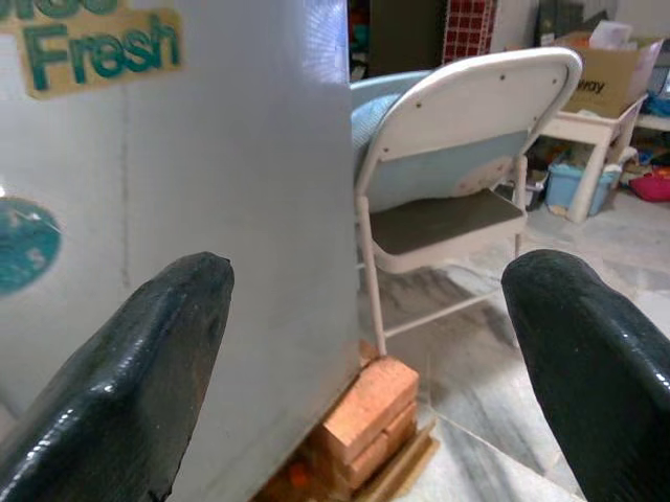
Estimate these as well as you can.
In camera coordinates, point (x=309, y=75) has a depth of 474 mm.
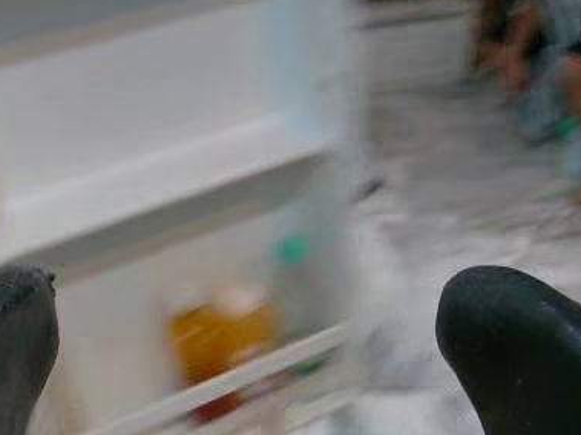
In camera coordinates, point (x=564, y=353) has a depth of 79 mm.
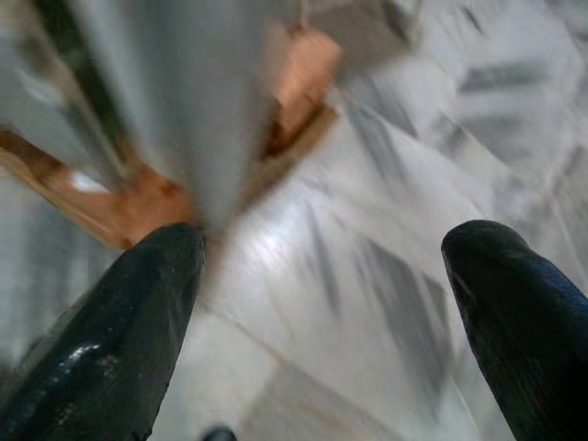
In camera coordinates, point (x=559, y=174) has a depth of 984 mm.
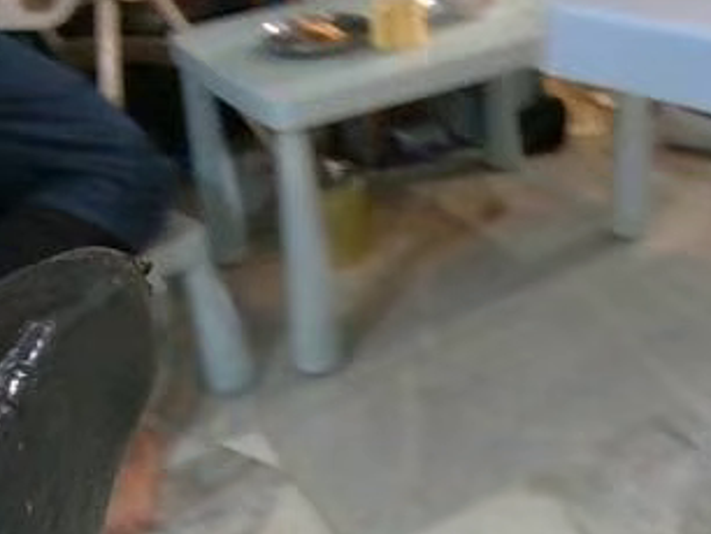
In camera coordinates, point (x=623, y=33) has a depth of 504 mm.
